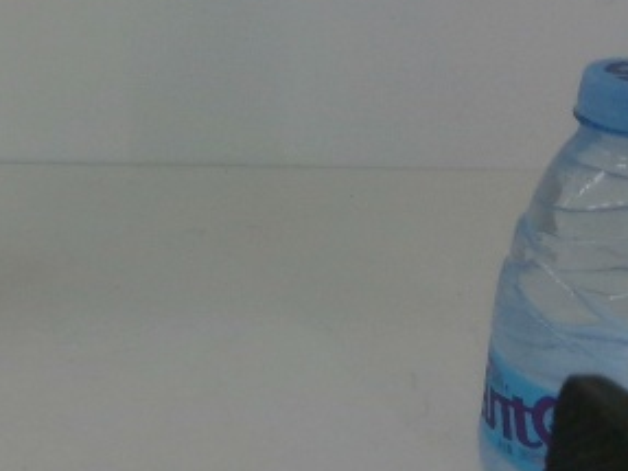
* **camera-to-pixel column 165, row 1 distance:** 596 millimeters
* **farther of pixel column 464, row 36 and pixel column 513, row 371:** Pixel column 464, row 36
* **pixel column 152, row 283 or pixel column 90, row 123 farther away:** Pixel column 90, row 123
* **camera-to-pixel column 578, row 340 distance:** 326 millimeters
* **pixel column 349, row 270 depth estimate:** 530 millimeters
